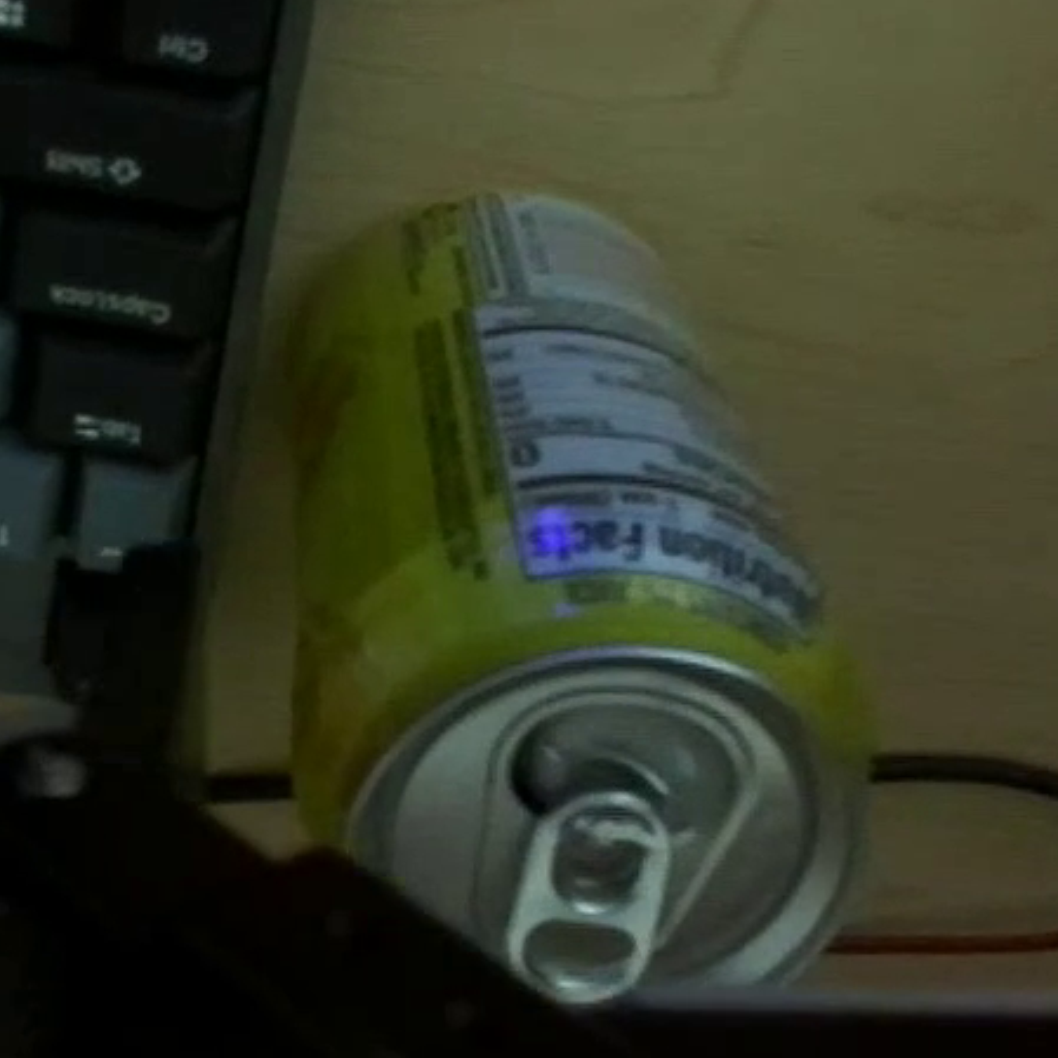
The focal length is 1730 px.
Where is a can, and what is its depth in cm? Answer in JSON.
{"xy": [583, 703], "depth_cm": 18.2}
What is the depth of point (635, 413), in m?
0.214
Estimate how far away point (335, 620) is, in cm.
20.0
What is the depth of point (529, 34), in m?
0.273
